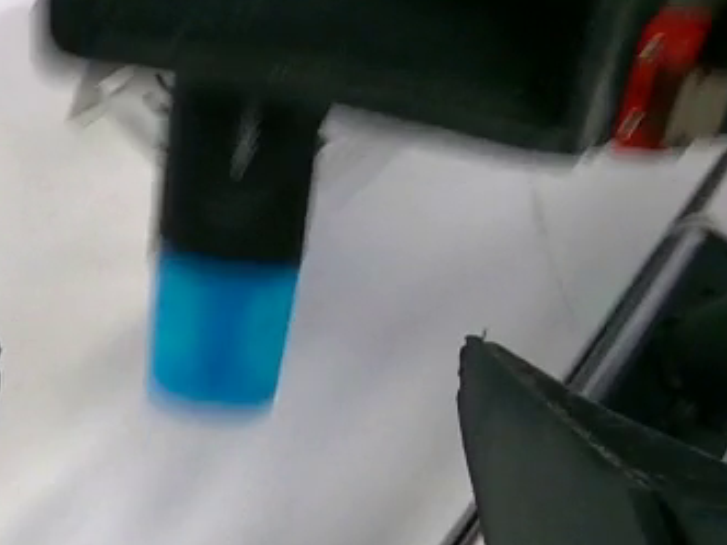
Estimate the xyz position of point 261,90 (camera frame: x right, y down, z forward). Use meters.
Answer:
(-0.015, -0.027, 0.128)

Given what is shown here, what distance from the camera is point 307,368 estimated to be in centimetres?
40.2

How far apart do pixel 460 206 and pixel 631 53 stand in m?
0.369

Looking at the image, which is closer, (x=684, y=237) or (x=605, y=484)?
(x=605, y=484)

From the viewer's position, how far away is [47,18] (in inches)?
4.91

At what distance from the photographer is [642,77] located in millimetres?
120

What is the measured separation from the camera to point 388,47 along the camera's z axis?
127 mm

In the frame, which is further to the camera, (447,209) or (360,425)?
(447,209)

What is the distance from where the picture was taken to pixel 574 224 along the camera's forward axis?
0.522 m

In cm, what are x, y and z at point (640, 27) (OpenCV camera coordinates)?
(3.6, -3.2, 11.6)

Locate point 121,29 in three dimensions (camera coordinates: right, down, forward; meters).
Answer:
(-0.036, -0.037, 0.125)

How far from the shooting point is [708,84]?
11.8 cm

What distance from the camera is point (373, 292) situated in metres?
0.437

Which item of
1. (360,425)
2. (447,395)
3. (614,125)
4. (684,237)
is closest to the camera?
(614,125)

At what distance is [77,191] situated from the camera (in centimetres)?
38.5

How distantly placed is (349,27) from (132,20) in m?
0.032

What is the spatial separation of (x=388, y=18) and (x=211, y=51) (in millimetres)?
27

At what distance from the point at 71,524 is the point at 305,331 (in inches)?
5.48

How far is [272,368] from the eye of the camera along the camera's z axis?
16.9 cm

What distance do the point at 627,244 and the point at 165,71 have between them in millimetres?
448

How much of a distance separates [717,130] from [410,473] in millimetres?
306

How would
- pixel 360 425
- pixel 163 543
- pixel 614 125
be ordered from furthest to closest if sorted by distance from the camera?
pixel 360 425, pixel 163 543, pixel 614 125

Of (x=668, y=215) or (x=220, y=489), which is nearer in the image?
(x=220, y=489)
